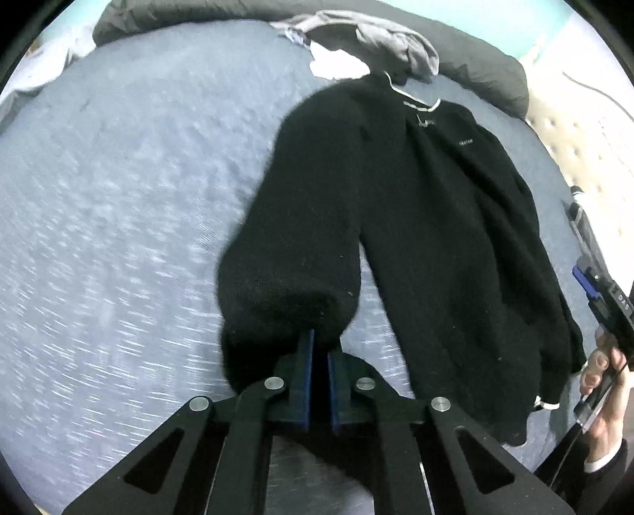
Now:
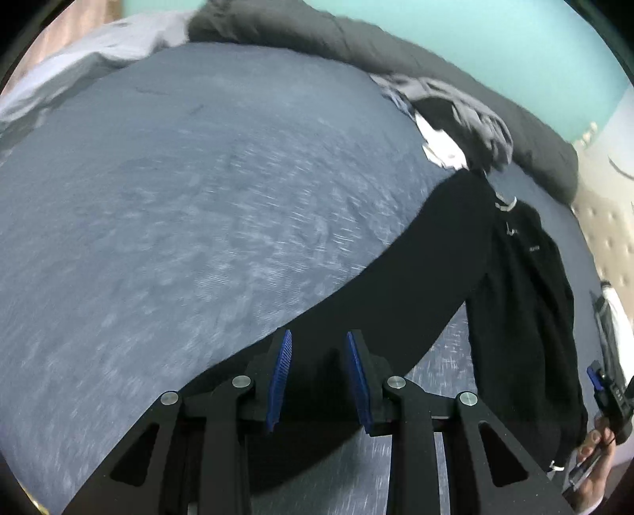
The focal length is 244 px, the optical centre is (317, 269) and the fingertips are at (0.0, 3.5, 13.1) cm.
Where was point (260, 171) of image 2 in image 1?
[119, 133]
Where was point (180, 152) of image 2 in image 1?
[62, 143]
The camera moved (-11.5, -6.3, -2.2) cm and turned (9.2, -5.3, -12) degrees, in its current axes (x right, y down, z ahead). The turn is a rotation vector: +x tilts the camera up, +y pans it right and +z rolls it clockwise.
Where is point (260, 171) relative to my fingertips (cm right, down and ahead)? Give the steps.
Same point in image 1: (119, 133)
Lens distortion: too large to triangulate
Depth by eye ≈ 24.3 cm
Right of the camera ≈ -6.2 cm
Down from the camera ≈ -10.6 cm
Offset = (right, down, depth) − fingertips = (-6.2, -10.6, 24.3) − (0.0, 3.5, 13.1) = (-6.2, -14.1, 11.2) cm
Between the fingers? no
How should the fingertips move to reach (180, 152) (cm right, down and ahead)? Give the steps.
Same point in image 1: (62, 143)
Lens distortion: too large to triangulate
Depth by eye ≈ 22.5 cm
Right of the camera ≈ -15.9 cm
Down from the camera ≈ -13.5 cm
Offset = (right, down, depth) − fingertips = (-15.9, -13.5, 22.5) − (0.0, 3.5, 13.1) = (-15.9, -17.0, 9.4) cm
Between the fingers? no
